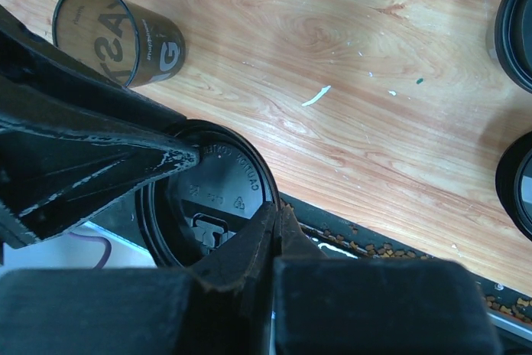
Straight-line range from the fingertips to the cup near (x=122, y=39): 227 millimeters.
